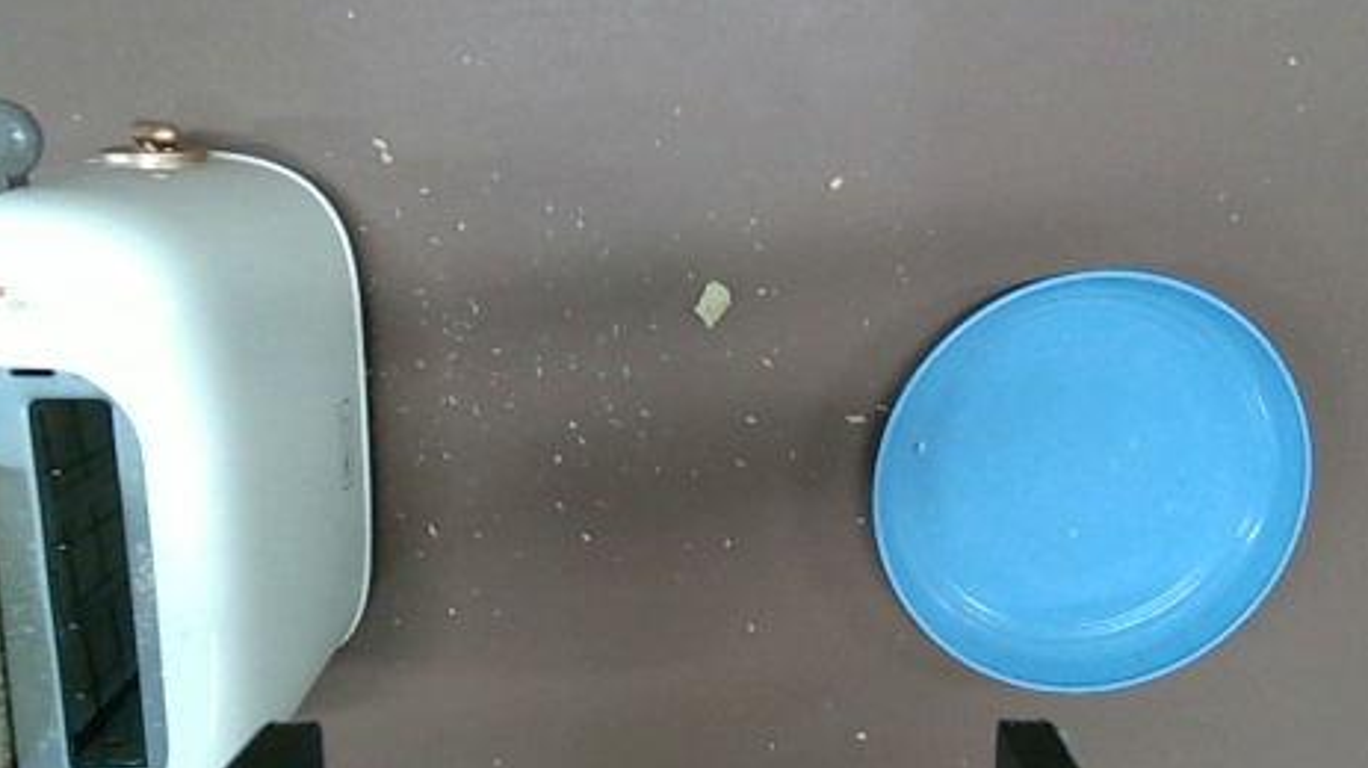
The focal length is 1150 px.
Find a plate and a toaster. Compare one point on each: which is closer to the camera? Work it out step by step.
Plate: pixel (1091, 485), depth ≈ 52.6 cm
Toaster: pixel (140, 323), depth ≈ 34.0 cm
Depths: 34.0 < 52.6
Closer to the camera: toaster
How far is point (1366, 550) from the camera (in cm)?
54.5
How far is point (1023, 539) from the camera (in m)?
0.529
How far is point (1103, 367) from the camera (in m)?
0.514
